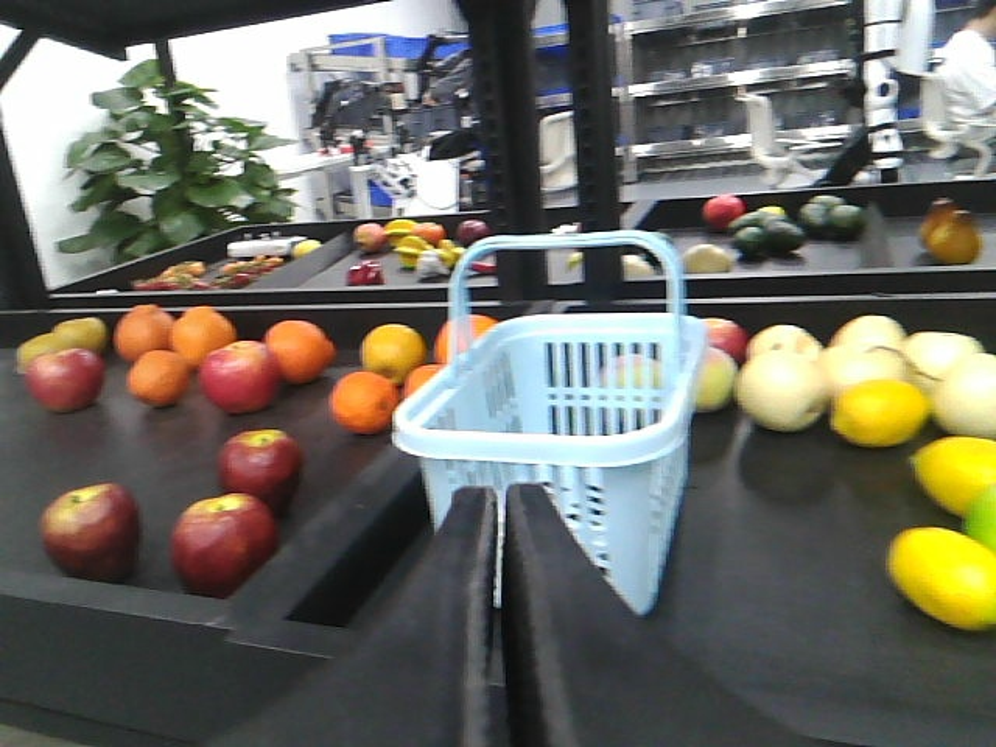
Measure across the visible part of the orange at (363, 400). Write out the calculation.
Real size: about 6.7 cm
Opposite edges: (352, 430), (373, 374)
Apparent size = sqrt((373 - 352)^2 + (430 - 374)^2) = 60 px
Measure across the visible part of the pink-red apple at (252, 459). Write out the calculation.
Real size: about 7.6 cm
Opposite edges: (223, 445), (298, 482)
Apparent size = sqrt((298 - 223)^2 + (482 - 445)^2) = 84 px
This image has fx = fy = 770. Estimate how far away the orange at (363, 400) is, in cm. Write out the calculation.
Depth = focal length * real size / apparent size = 770 * 6.7 / 60 = 86.0 cm
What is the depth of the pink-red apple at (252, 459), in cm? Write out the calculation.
Depth = focal length * real size / apparent size = 770 * 7.6 / 84 = 69.7 cm
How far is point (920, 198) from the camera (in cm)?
160.3
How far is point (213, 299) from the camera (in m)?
1.42
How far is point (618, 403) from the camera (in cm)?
72.4
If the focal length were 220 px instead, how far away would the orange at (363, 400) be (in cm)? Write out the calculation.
Depth = focal length * real size / apparent size = 220 * 6.7 / 60 = 24.6 cm
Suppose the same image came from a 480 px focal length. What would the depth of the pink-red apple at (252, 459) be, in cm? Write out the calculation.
Depth = focal length * real size / apparent size = 480 * 7.6 / 84 = 43.4 cm
